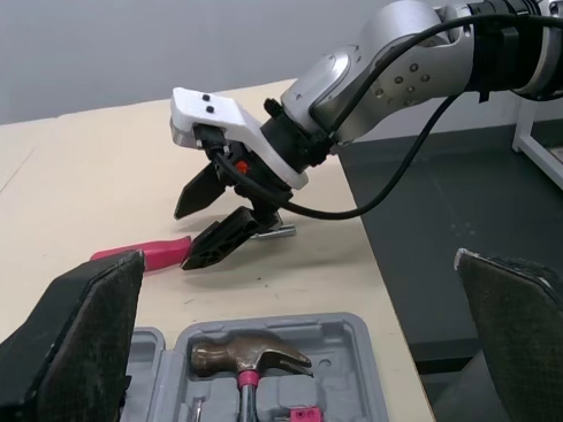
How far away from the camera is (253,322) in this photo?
0.934ft

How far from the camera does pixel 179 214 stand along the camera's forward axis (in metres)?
0.40

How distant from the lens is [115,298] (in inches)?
3.20

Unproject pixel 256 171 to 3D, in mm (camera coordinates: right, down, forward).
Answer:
(-18, -28, 333)

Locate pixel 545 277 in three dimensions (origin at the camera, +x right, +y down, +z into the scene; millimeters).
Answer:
(44, 11, 77)

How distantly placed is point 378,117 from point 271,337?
0.16 meters

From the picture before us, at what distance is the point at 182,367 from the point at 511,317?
0.22 m

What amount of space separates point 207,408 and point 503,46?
0.28m

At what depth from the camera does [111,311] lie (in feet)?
0.26

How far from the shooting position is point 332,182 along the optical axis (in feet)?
1.48

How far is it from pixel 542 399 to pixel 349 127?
0.862ft

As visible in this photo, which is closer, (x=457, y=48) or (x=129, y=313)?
(x=129, y=313)

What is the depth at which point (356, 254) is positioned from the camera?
1.189 ft

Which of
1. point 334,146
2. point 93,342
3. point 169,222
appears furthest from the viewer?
point 169,222

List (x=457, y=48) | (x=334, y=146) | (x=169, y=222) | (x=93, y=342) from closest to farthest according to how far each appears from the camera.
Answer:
(x=93, y=342), (x=457, y=48), (x=334, y=146), (x=169, y=222)

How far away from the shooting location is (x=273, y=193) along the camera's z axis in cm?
33.4

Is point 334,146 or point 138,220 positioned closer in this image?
point 334,146

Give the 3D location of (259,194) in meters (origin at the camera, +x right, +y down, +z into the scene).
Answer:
(-0.016, -0.011, 0.331)

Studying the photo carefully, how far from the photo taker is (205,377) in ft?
0.89

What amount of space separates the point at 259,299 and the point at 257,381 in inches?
3.29

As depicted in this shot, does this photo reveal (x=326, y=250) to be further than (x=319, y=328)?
Yes

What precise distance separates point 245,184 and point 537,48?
20.3 cm

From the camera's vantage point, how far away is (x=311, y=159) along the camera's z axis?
33.6 centimetres
